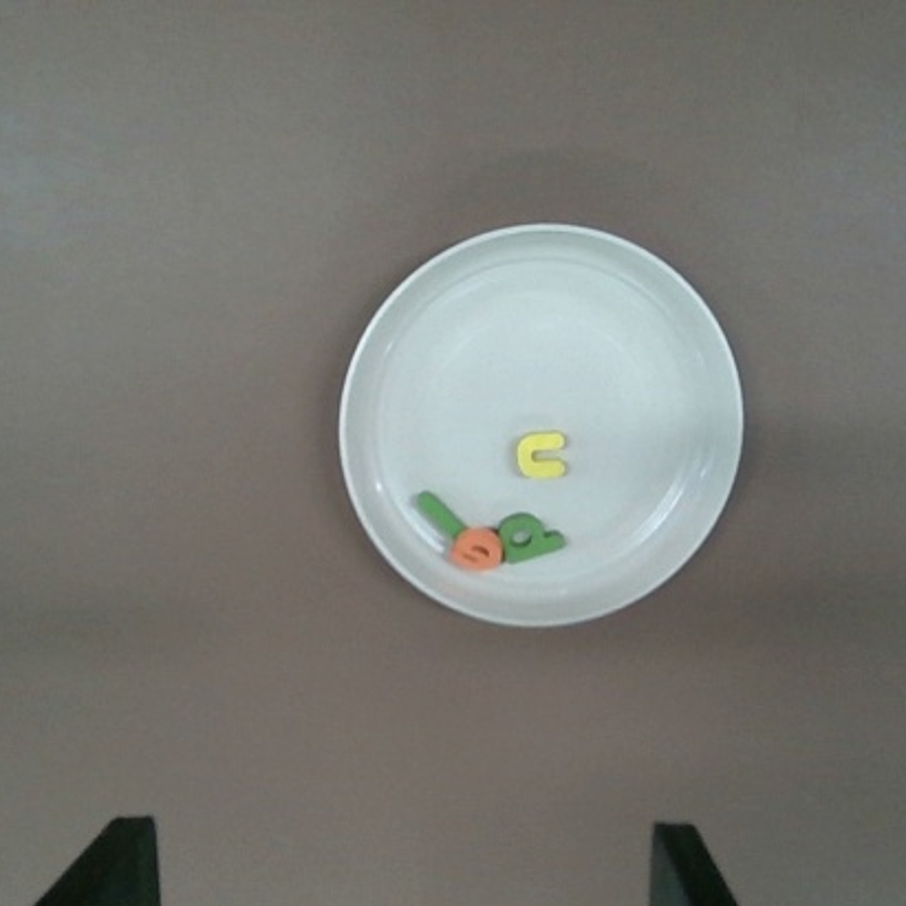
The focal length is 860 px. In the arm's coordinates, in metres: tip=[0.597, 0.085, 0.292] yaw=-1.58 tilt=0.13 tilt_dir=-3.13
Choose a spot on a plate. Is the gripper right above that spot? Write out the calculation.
Plate: pixel (534, 331)
Going straight down, the gripper lands at: (440, 510)
Gap right in the picture ≈ 0.049 m
Gap up in the picture ≈ 0.090 m
Picture right, in the arm's axes = (cos(yaw), sin(yaw)) = (cos(-1.58), sin(-1.58)) = (-0.009, -1.000)
Picture up, in the arm's axes = (-sin(yaw), cos(yaw)) = (1.000, -0.009)
Move = gap right × picture right + gap up × picture up = 0.049 × (-0.009, -1.000) + 0.090 × (1.000, -0.009) = (0.090, -0.050) m
Goal = tip + move = (0.597, 0.085) + (0.090, -0.050) = (0.687, 0.035) m
Length of the move = √(0.090² + (-0.050)²) = 0.103 m
Lined up (within 0.02 m)? 0.103 ≥ 0.02, so no
